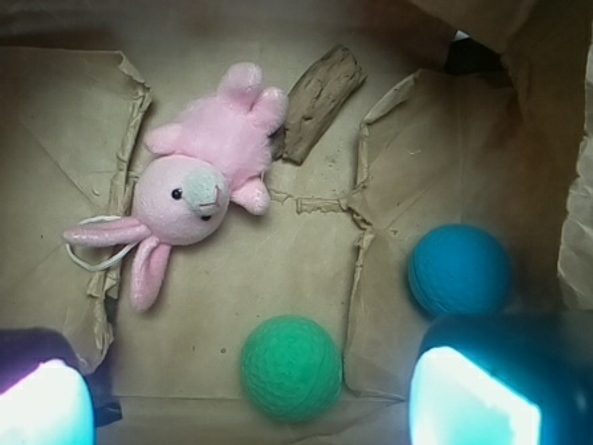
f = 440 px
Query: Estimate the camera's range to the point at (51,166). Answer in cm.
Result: 18.2
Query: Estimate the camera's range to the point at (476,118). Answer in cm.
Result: 20.8
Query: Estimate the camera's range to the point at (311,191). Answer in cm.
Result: 20.6
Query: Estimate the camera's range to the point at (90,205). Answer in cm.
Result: 18.4
